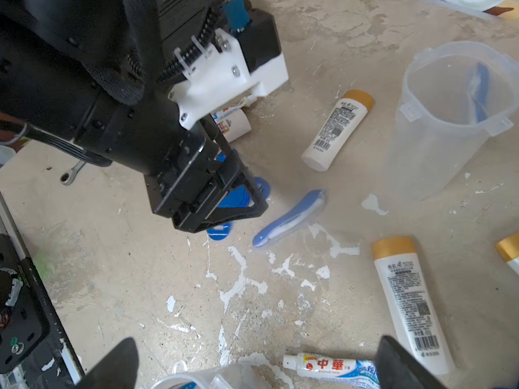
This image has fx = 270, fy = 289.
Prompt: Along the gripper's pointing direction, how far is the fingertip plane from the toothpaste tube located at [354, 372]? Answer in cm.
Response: 9.9 centimeters.

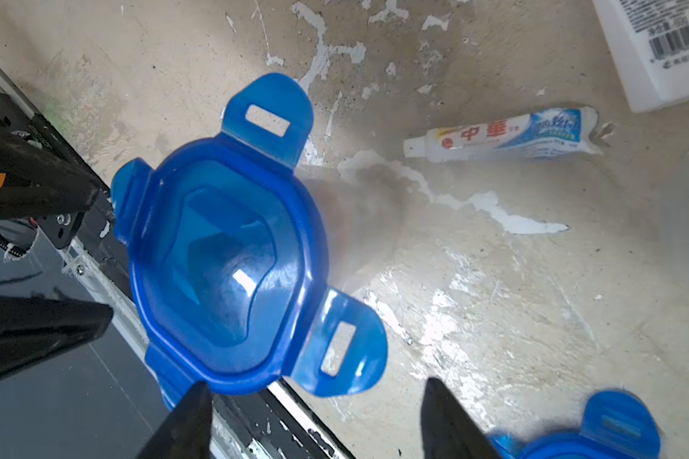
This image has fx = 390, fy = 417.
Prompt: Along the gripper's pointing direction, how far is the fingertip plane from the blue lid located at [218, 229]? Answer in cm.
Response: 5.4 centimeters.

